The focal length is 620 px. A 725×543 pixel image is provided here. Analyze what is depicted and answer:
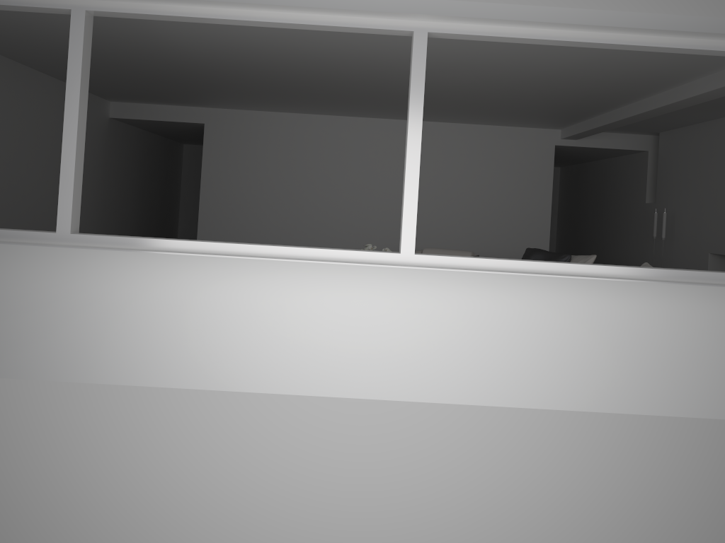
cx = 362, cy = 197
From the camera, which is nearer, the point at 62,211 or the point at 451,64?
the point at 62,211

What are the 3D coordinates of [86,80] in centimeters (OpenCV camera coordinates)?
(-159, -68, 361)

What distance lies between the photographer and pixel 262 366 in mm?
3835

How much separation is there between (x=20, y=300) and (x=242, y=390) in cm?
147

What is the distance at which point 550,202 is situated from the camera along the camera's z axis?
9.26 m

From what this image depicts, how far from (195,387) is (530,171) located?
21.9 ft

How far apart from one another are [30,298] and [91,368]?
57cm

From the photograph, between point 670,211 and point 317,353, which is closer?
point 317,353

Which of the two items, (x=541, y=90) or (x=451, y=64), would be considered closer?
(x=451, y=64)

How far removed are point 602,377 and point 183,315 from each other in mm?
2617

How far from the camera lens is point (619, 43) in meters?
3.57

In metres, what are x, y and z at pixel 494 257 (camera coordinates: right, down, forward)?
(1.96, 0.89, 9.24)

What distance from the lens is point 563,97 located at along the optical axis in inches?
268

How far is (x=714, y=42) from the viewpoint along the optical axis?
11.7 feet

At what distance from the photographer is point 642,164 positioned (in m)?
9.46

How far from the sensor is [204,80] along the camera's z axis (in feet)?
23.3

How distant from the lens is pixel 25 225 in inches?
276

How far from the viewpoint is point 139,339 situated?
383 cm

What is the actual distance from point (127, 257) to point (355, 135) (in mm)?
5712

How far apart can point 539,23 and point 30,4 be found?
9.42ft

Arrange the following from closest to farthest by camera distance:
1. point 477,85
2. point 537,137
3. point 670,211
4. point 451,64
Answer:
point 451,64, point 477,85, point 670,211, point 537,137

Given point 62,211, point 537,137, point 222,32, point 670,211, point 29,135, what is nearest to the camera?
point 62,211

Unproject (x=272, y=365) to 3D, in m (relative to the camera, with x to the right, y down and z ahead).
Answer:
(-0.55, 1.04, 3.84)
